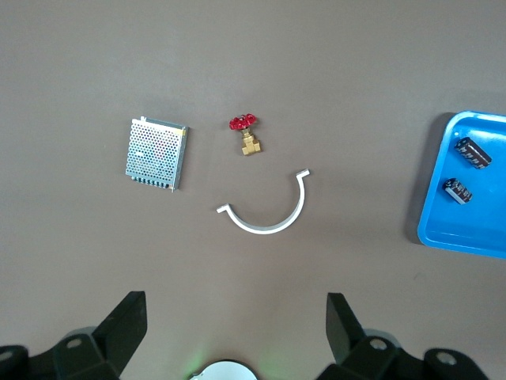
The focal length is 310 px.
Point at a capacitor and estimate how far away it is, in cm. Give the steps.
Location: (457, 191)
Edges: (447, 181), (467, 201)
Apparent span = sqrt((467 - 447)^2 + (201 - 181)^2) = 28 px
Physical span ≈ 5.4 cm
Depth = focal length * physical span / apparent span = 310 * 5.4 / 28 = 59.8 cm
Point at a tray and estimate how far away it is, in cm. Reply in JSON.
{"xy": [432, 230], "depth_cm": 62.2}
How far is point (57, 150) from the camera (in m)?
0.634
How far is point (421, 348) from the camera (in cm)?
68.1
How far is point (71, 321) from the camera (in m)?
0.717
